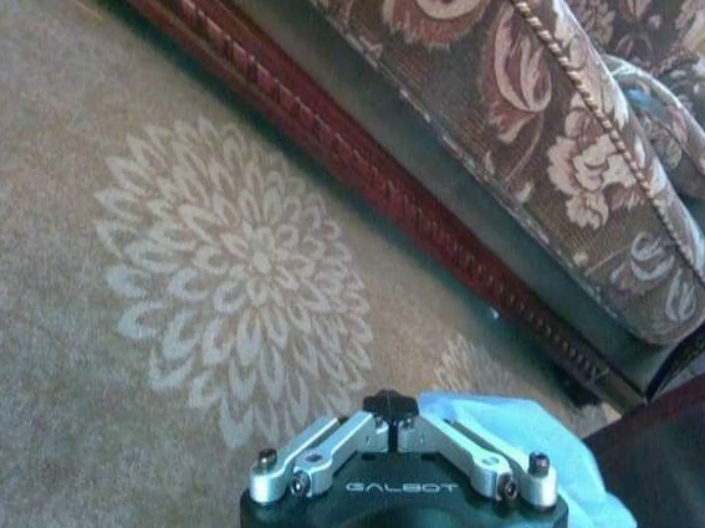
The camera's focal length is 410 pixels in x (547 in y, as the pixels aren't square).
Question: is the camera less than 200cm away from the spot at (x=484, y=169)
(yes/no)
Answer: yes

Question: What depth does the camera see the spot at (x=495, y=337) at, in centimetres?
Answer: 104.6cm

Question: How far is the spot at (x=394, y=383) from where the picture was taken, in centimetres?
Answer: 71.5cm

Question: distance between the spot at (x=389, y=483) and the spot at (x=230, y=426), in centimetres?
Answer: 40.5cm

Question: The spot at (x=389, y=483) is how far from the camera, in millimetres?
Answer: 128mm

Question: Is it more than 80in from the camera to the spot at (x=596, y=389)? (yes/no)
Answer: no

